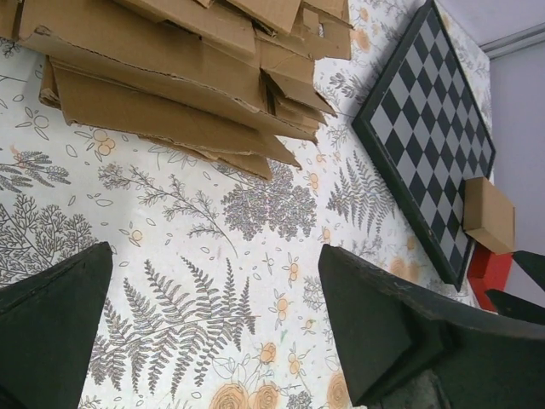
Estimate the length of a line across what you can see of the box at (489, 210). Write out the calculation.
True size ≈ 11.0 cm
Edge pixels: (489, 181), (489, 249)
Apparent size = 249 - 181 = 68 px
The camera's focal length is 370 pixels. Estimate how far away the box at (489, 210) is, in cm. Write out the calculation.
Distance = focal length · true size / apparent size = 370 · 11.0 / 68 = 59.9 cm
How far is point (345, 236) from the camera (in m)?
0.402
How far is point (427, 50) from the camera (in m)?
0.522
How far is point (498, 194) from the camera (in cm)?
57.6
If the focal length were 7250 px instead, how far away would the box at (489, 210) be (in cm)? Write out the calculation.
Distance = focal length · true size / apparent size = 7250 · 11.0 / 68 = 1172.8 cm
